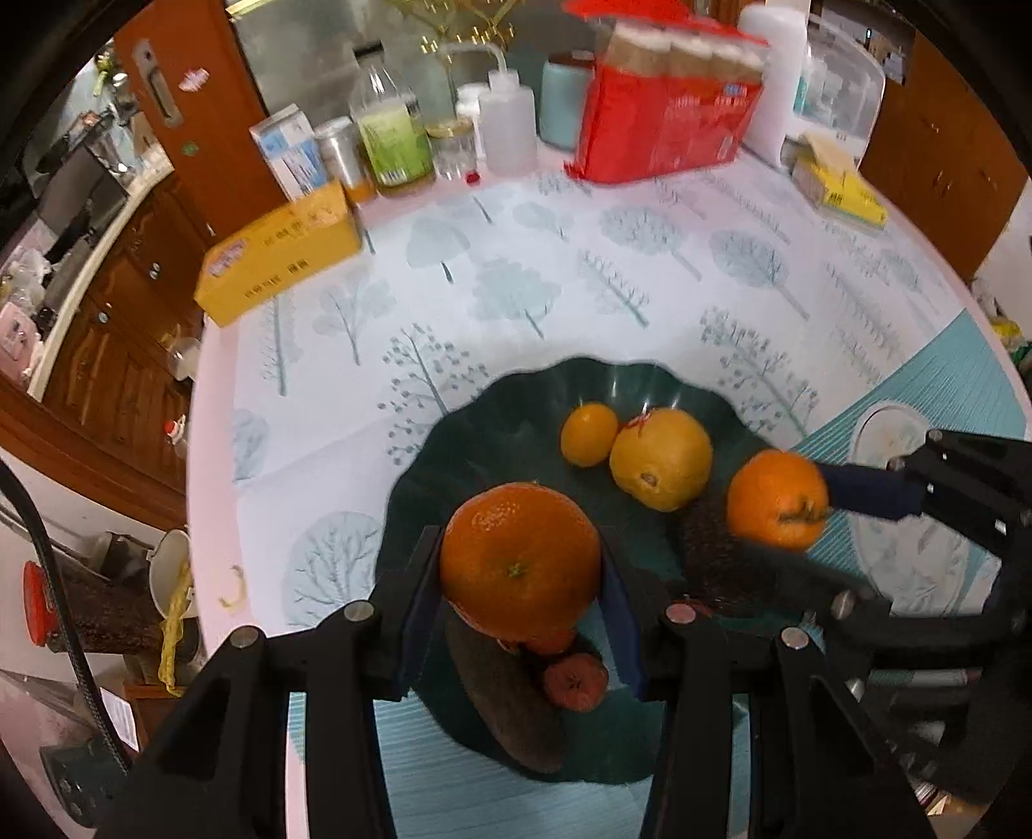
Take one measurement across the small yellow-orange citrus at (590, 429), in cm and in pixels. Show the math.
Physical size ≈ 3.8 cm
Edge pixels: (574, 465), (602, 403)
Size in the image = √((602 - 574)² + (465 - 403)²) = 68 px
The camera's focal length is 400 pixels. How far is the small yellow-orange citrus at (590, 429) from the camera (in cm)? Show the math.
Distance = focal length · physical size / size in the image = 400 · 3.8 / 68 = 22.4 cm
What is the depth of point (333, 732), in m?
0.043
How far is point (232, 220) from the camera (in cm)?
37.5
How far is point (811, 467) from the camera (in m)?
0.111
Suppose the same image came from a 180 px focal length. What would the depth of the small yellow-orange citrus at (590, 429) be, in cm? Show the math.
Distance = focal length · physical size / size in the image = 180 · 3.8 / 68 = 10.1 cm
